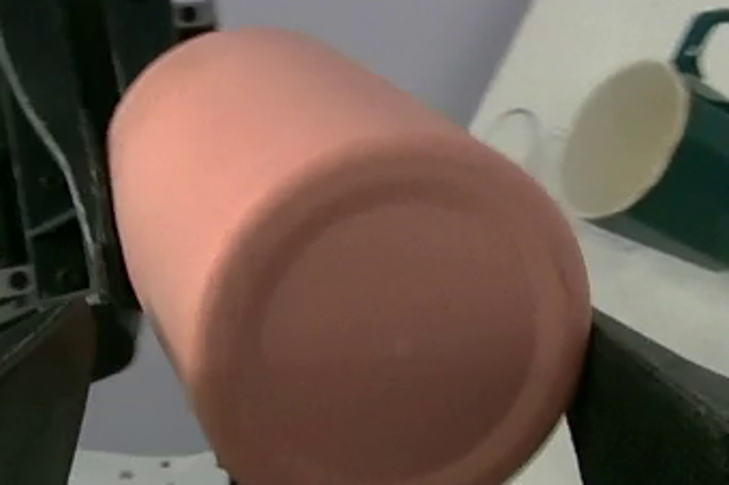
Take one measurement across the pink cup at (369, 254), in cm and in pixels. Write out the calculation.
Physical size: about 5.6 cm
Edge pixels: (168, 352), (528, 178)
Size in the image = sqrt((528 - 168)^2 + (352 - 178)^2) = 400 px
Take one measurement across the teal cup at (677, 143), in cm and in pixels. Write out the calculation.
Physical size: about 11.0 cm
Edge pixels: (652, 60), (717, 270)
Size in the image = sqrt((717 - 652)^2 + (270 - 60)^2) = 220 px
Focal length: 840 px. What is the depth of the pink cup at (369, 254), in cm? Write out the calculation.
Distance from the camera = focal length * physical size / size in the image = 840 * 5.6 / 400 = 11.8 cm
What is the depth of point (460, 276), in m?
0.117
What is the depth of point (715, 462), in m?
0.091
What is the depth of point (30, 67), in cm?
24.0
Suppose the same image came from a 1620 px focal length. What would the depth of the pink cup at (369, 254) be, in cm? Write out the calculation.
Distance from the camera = focal length * physical size / size in the image = 1620 * 5.6 / 400 = 22.7 cm
